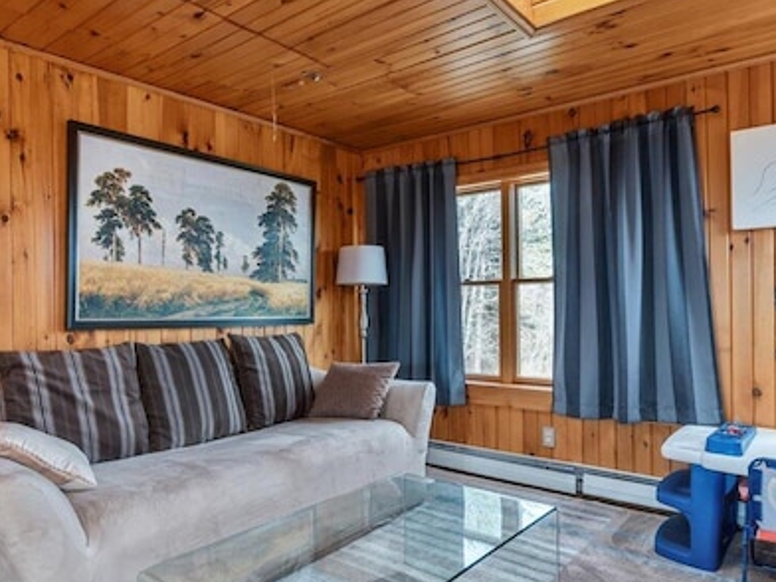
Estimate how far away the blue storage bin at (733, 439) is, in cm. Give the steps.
Endpoints: (706, 439), (752, 439)
Real span ≈ 19.3 cm
Apparent span = 752 − 706 = 46 px
Focal length ≈ 580 px
Depth = focal length × real span ÷ apparent span = 580 × 19.3 ÷ 46 = 243.3 cm
